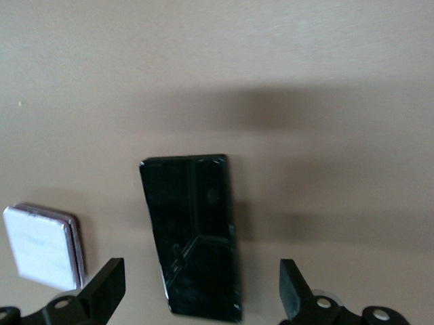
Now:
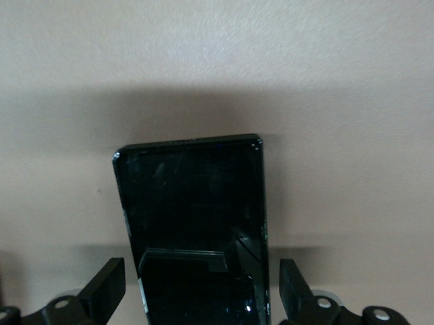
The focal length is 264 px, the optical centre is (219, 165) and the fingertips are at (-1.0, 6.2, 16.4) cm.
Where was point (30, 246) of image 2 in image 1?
[96, 211]
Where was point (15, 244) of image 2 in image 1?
[87, 210]
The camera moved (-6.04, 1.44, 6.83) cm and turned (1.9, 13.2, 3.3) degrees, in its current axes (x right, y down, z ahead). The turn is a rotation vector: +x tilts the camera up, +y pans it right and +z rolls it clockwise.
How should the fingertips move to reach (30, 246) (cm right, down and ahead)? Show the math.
In image 1: (96, 211)
Lens distortion: small, but the point shifts too little to triangulate reliably
Depth ≈ 14.6 cm
Right of the camera ≈ -10.6 cm
Down from the camera ≈ 4.6 cm
From the fingertips = (right, down, depth) − fingertips = (-10.6, 4.6, 14.6) − (-1.0, 6.2, 16.4) = (-9.6, -1.6, -1.8) cm
Is that point where the fingertips would close? no
